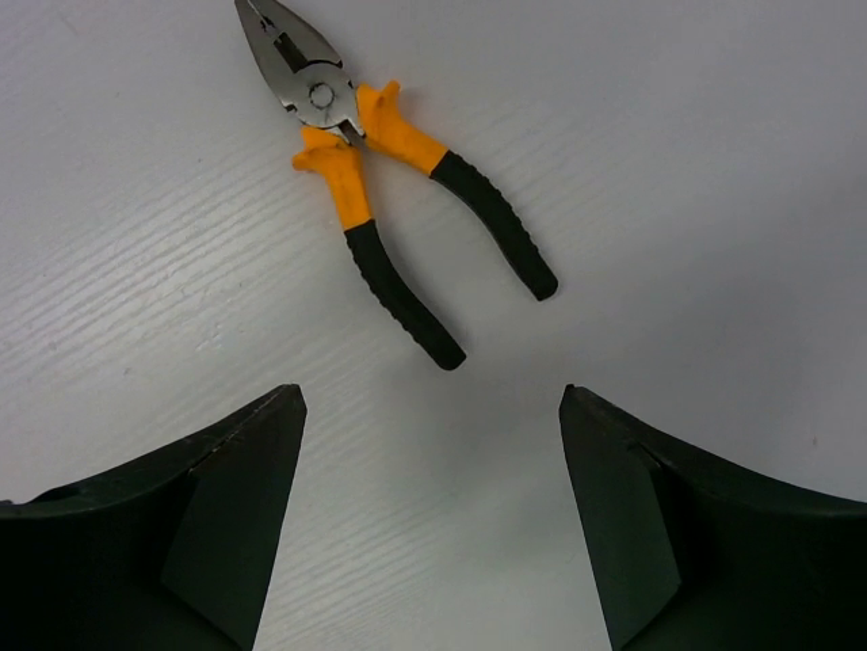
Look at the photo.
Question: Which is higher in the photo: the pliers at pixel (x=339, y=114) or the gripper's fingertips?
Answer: the pliers at pixel (x=339, y=114)

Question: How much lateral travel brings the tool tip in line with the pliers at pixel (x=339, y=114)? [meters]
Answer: left 0.030

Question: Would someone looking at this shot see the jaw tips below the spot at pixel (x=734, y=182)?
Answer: yes

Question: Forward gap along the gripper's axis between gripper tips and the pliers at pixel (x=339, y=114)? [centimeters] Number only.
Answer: 8.6

